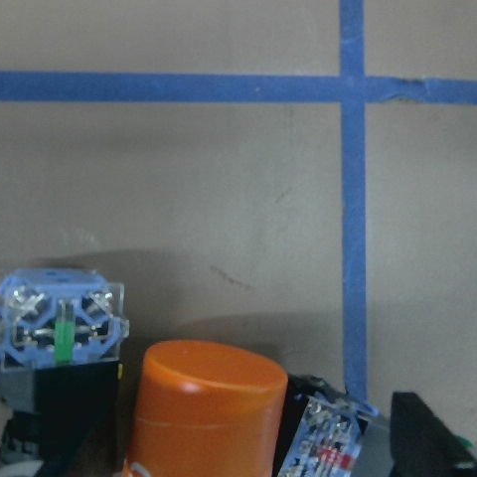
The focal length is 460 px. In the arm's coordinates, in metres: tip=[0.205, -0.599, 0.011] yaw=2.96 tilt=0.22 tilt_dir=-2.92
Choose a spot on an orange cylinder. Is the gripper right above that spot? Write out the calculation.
Orange cylinder: pixel (210, 402)
Going straight down, the gripper lands at: (247, 405)
Gap right in the picture ≈ -0.019 m
Gap up in the picture ≈ 0.015 m
Picture right, in the arm's axes = (cos(yaw), sin(yaw)) = (cos(2.96), sin(2.96)) = (-0.984, 0.181)
Picture up, in the arm's axes = (-sin(yaw), cos(yaw)) = (-0.181, -0.984)
Move = gap right × picture right + gap up × picture up = -0.019 × (-0.984, 0.181) + 0.015 × (-0.181, -0.984) = (0.016, -0.018) m
Goal = tip + move = (0.205, -0.599) + (0.016, -0.018) = (0.221, -0.617) m
Distance to move = √(0.016² + (-0.018)²) = 0.024 m
Lined up (within 0.02 m)? 0.024 ≥ 0.02, so no
